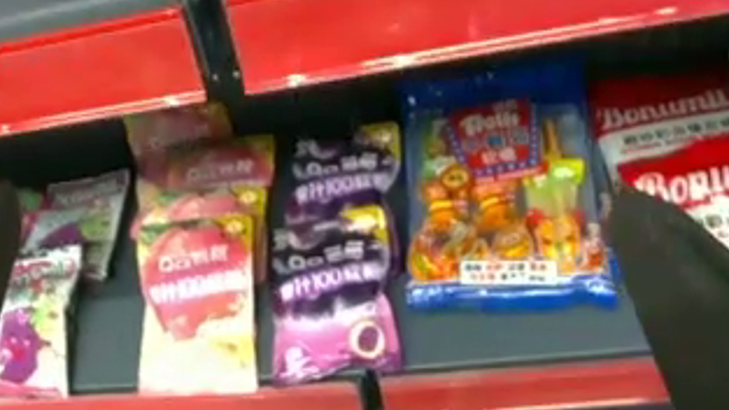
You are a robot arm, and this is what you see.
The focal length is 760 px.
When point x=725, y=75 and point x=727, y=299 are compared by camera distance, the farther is point x=725, y=75.
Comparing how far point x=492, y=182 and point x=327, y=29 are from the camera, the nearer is point x=327, y=29.
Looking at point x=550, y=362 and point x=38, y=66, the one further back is point x=550, y=362.
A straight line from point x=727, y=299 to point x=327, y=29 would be 22 centimetres long.
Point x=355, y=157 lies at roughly 74 centimetres from the camera.
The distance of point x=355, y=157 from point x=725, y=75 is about 33 centimetres.
